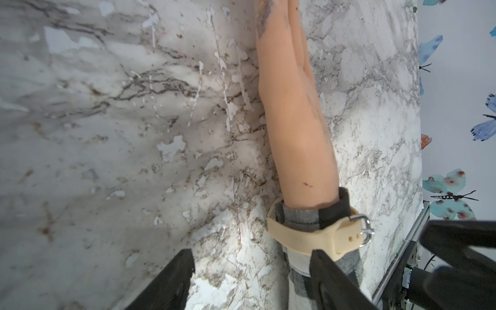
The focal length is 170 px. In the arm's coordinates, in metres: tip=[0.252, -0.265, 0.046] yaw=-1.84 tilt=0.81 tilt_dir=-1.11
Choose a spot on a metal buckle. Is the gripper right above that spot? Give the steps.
Metal buckle: pixel (367, 230)
Going straight down, the gripper lands at: (221, 237)
Error right in the picture ≈ 0.078 m
Error up in the picture ≈ 0.005 m
Picture right, in the arm's axes = (cos(yaw), sin(yaw)) = (cos(-1.84), sin(-1.84)) = (-0.266, -0.964)
Picture up, in the arm's axes = (-sin(yaw), cos(yaw)) = (0.964, -0.266)
Move = error right × picture right + error up × picture up = 0.078 × (-0.266, -0.964) + 0.005 × (0.964, -0.266) = (-0.016, -0.077) m
Goal = tip + move = (0.252, -0.265) + (-0.016, -0.077) = (0.236, -0.342) m
Length of the move = √((-0.016)² + (-0.077)²) = 0.079 m
Lined up (within 0.02 m)? 0.079 ≥ 0.02, so no
